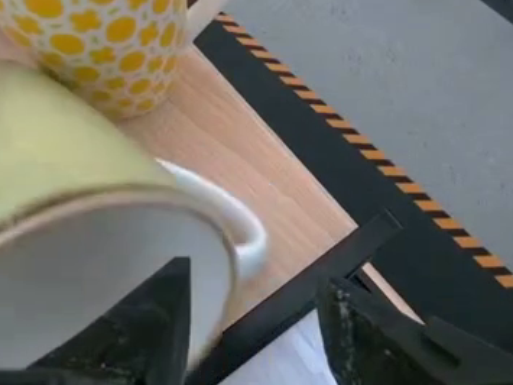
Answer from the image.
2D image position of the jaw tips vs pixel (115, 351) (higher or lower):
higher
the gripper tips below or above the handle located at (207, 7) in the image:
below
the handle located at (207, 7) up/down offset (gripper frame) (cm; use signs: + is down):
-6.0
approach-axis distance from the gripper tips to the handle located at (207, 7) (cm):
13.0
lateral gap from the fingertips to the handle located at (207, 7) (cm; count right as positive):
-0.8
